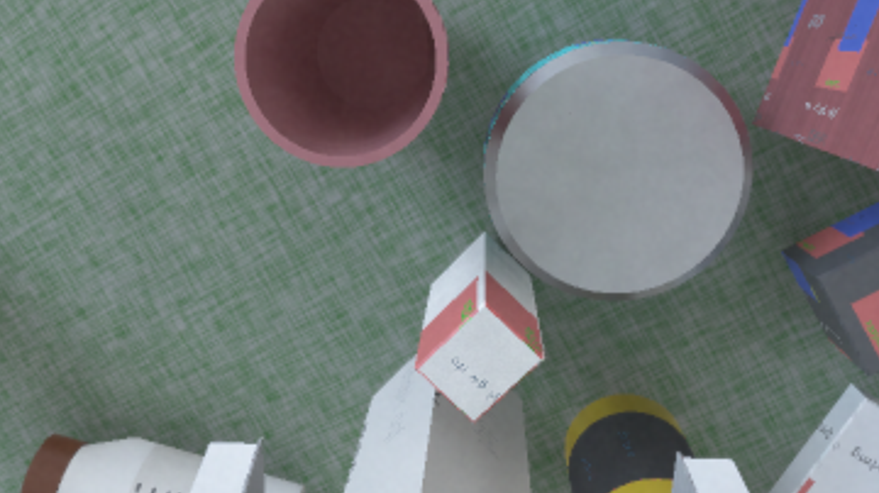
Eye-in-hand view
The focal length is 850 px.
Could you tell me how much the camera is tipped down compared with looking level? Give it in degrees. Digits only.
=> 75
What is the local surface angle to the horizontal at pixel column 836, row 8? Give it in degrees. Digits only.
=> 90
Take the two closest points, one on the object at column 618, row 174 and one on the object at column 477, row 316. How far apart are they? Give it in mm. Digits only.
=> 6
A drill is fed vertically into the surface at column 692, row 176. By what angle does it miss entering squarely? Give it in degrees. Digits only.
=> 0
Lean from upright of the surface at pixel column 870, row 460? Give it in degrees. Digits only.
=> 90
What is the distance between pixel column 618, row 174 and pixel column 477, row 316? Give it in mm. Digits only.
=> 72
